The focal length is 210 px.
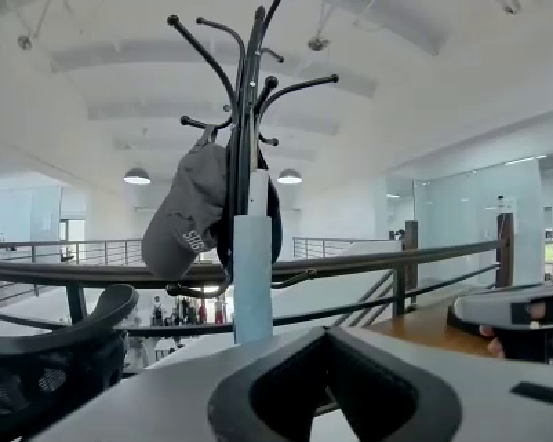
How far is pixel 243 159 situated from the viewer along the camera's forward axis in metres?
0.408

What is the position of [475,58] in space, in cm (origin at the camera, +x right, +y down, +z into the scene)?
(221.9, -201.9, 137.7)

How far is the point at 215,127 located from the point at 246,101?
0.277ft

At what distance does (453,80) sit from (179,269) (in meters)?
3.299

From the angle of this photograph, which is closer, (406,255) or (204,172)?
(204,172)

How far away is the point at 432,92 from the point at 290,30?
2.114 m

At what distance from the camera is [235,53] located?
8.963 ft

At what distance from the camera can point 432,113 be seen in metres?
2.114

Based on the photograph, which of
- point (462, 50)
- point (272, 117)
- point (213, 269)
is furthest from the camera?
point (272, 117)

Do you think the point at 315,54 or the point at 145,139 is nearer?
the point at 315,54

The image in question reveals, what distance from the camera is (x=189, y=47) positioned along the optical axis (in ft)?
8.431

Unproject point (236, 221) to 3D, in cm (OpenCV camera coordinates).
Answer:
(-6.4, 0.0, 33.9)

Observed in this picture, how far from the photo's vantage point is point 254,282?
0.328 metres

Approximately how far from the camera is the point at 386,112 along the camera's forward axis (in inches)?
116.82

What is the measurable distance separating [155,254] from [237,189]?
0.194 metres

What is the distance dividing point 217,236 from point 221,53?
3.556 meters

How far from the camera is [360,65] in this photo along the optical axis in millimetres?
2631

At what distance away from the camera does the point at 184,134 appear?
174.36 inches

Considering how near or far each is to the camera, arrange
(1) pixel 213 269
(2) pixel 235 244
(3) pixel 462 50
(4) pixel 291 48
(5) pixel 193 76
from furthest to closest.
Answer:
1. (5) pixel 193 76
2. (4) pixel 291 48
3. (3) pixel 462 50
4. (1) pixel 213 269
5. (2) pixel 235 244

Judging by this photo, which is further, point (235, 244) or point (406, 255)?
point (406, 255)

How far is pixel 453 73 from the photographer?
1.710 m

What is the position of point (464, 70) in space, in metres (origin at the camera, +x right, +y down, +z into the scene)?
(2.167, -1.912, 1.556)

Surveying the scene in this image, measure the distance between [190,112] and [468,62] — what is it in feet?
15.332
